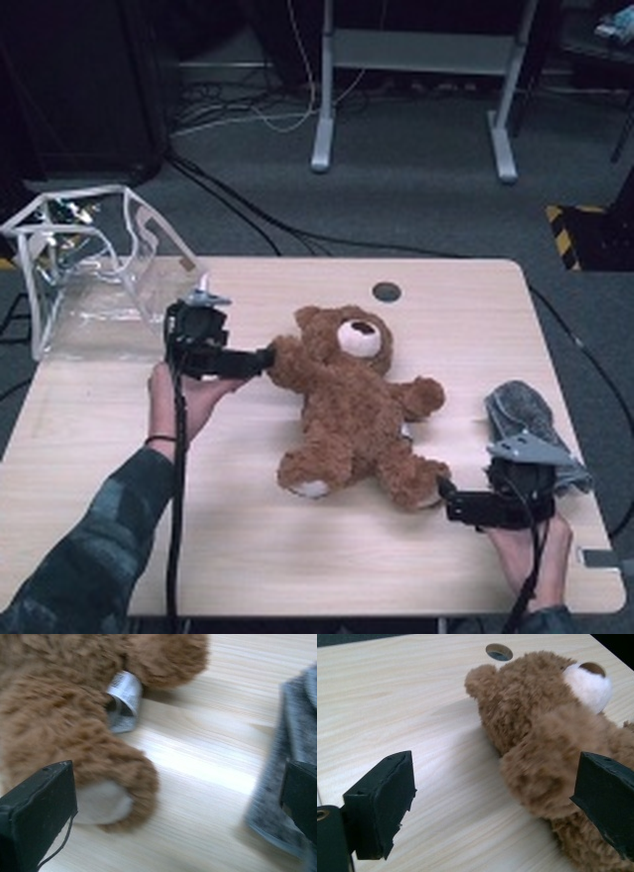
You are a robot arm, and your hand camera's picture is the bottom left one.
Measure longest side of the white tag at pixel column 124, row 698. (Unit: centimeters) 5.5
What gripper opening do I need for the white tag at pixel column 124, row 698, in centimeters? 2.5
distance from camera to the white tag at pixel column 124, row 698, in centimeters? 17.7
